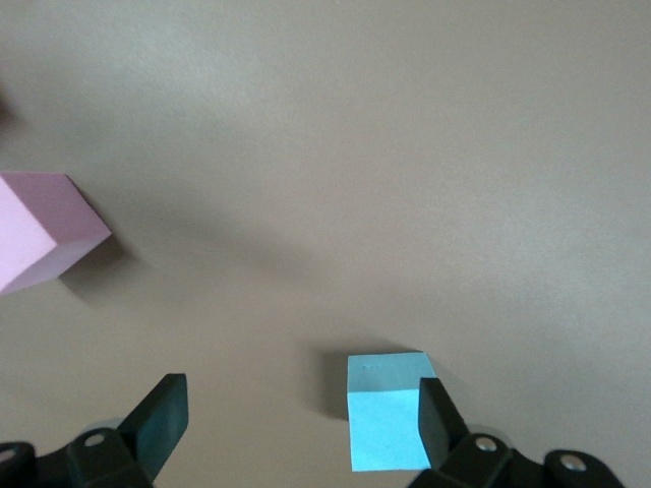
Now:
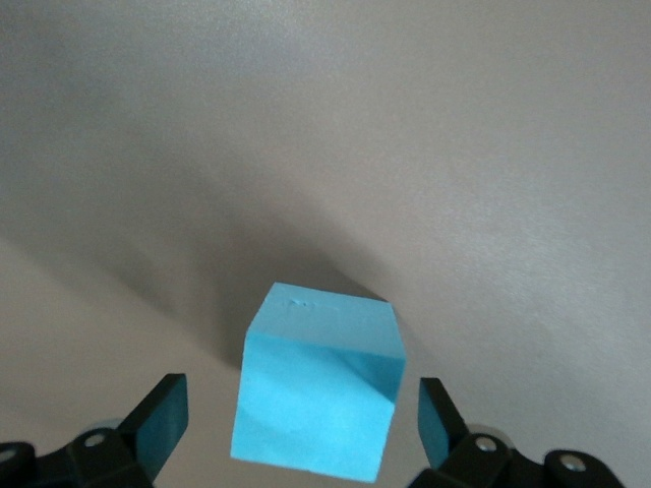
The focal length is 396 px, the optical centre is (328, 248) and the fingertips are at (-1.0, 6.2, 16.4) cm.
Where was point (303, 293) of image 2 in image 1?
[369, 359]
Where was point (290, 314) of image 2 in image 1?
[366, 375]
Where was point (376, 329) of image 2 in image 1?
[420, 372]
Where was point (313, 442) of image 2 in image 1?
[400, 451]
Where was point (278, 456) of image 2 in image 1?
[381, 464]
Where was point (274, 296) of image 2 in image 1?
[352, 365]
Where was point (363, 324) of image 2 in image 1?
[411, 370]
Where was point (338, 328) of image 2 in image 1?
[396, 377]
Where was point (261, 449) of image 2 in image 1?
[370, 462]
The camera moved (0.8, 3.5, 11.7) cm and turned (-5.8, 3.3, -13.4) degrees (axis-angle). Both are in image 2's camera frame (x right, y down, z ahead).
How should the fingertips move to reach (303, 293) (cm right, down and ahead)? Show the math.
In image 1: (369, 359)
Lens distortion: small
With the camera's turn undone = (369, 359) rotated by (5.8, -3.3, 13.4) degrees = (324, 321)
Parallax in y = 321 - 293 = 28 px
Pixels from centre = 321 - 248 = 73 px
Depth = (focal length * move down - pixels from centre * move ahead) / parallax = (396 * 3.5 - 73 * 11.7) / 28 = (1386 - 854.1) / 28 = 531.9 / 28 = 19.0 cm
Right of the camera = (x - centre x) * depth / focal length = (303 - 328) * 19.0 / 396 = -1.2 cm
Down from the camera = (y - centre y) * depth / focal length = (293 - 248) * 19.0 / 396 = 2.2 cm
From the fingertips = (right, down, depth) - fingertips = (-1.2, 2.2, 19.0) - (-1.0, 6.2, 16.4) = (-0.2, -4.0, 2.6) cm
Is that point where the fingertips would close? no
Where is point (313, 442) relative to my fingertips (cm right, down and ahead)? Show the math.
In image 1: (400, 451)
Lens distortion: small
With the camera's turn undone = (400, 451) rotated by (5.8, -3.3, 13.4) degrees = (332, 410)
Parallax in y = 410 - 442 = -32 px
Pixels from centre = 410 - 248 = 162 px
Depth = (focal length * move down - pixels from centre * move ahead) / parallax = (396 * 3.5 - 162 * 11.7) / (-32) = (1386 - 1895.4) / (-32) = -509.4 / (-32) = 15.9 cm
Right of the camera = (x - centre x) * depth / focal length = (313 - 328) * 15.9 / 396 = -0.6 cm
Down from the camera = (y - centre y) * depth / focal length = (442 - 248) * 15.9 / 396 = 7.8 cm
From the fingertips = (right, down, depth) - fingertips = (-0.6, 7.8, 15.9) - (-1.0, 6.2, 16.4) = (0.4, 1.6, -0.5) cm
Is that point where the fingertips would close? maybe
